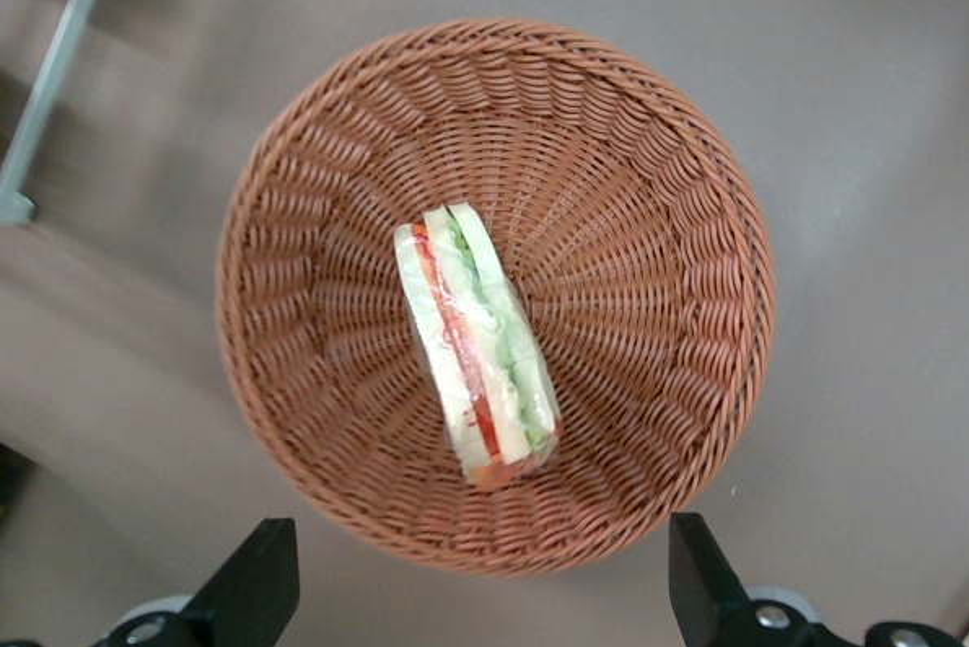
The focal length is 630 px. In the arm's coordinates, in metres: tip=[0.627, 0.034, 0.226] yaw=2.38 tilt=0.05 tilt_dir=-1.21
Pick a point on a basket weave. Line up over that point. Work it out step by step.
Basket weave: pixel (613, 201)
Going straight down, the gripper lands at: (510, 370)
Offset right in the image ≈ 0.054 m
Offset up in the image ≈ 0.075 m
Image right, in the arm's axes = (cos(yaw), sin(yaw)) = (cos(2.38), sin(2.38)) = (-0.724, 0.690)
Image up, in the arm's axes = (-sin(yaw), cos(yaw)) = (-0.690, -0.724)
Move = offset right × image right + offset up × image up = 0.054 × (-0.724, 0.690) + 0.075 × (-0.690, -0.724) = (-0.091, -0.017) m
Target = tip + move = (0.627, 0.034) + (-0.091, -0.017) = (0.536, 0.017) m
Distance to move = √((-0.091)² + (-0.017)²) = 0.093 m
Lined up to begin with (within 0.02 m)? 0.093 ≥ 0.02, so no
